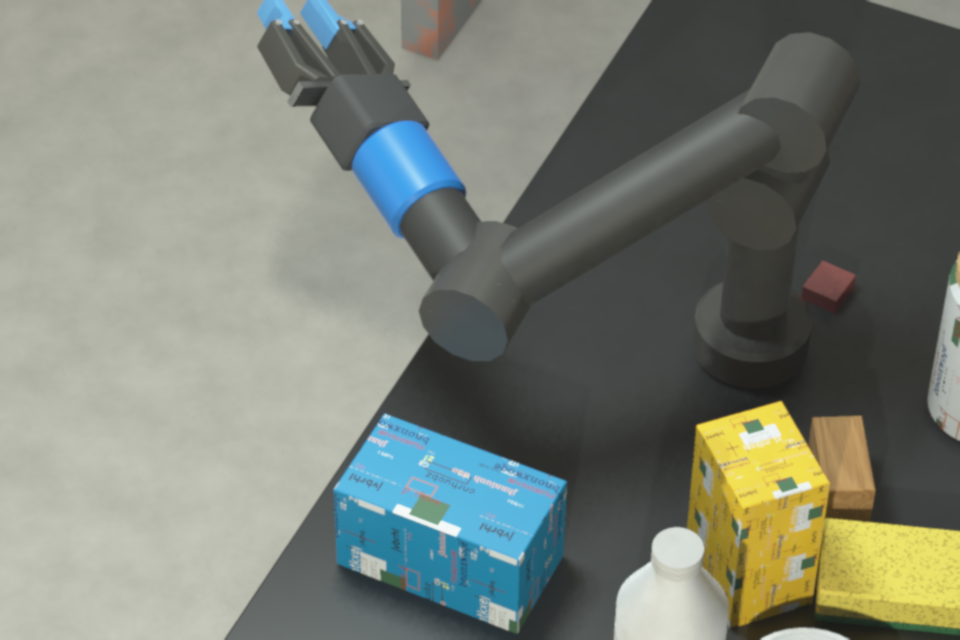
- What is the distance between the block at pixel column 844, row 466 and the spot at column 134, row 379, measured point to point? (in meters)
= 1.16
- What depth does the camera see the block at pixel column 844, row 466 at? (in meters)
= 1.91
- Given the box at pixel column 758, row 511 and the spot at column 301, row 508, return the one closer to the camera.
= box at pixel column 758, row 511
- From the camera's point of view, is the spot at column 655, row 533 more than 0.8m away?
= Yes.
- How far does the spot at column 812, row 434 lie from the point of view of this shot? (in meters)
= 1.94
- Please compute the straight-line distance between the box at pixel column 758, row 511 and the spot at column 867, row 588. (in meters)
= 0.12
